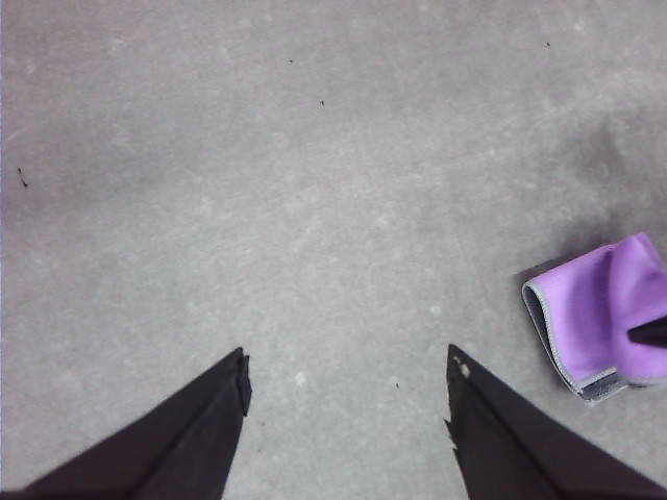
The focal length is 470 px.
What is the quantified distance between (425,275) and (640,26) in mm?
343

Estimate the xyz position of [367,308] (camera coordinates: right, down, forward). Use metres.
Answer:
(0.017, 0.050, 0.394)

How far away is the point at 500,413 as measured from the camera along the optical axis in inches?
3.62

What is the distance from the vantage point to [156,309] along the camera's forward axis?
0.36m

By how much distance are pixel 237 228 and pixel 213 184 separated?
40 millimetres

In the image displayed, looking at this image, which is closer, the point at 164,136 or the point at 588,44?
the point at 164,136

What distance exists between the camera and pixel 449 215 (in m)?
0.42

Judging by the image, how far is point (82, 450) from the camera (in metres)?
0.34

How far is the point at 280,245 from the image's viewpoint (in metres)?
0.39

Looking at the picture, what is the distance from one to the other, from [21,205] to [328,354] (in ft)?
0.85

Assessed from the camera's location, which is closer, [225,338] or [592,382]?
[225,338]

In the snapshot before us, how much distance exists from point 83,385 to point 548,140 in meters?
0.44

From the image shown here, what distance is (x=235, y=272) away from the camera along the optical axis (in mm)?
377

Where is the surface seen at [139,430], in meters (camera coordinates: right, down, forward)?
(-0.037, 0.032, 0.084)

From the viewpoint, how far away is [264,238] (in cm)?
38.4

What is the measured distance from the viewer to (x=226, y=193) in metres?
0.38

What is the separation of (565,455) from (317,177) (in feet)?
1.11

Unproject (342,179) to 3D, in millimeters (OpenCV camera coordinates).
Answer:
(-4, -59, 402)

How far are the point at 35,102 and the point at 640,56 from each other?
1.794 feet

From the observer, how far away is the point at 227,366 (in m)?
0.11

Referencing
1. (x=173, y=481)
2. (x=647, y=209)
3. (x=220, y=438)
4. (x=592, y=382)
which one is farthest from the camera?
(x=647, y=209)

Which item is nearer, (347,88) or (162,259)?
(162,259)

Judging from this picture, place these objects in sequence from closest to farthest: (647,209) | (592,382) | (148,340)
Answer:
(148,340) < (592,382) < (647,209)
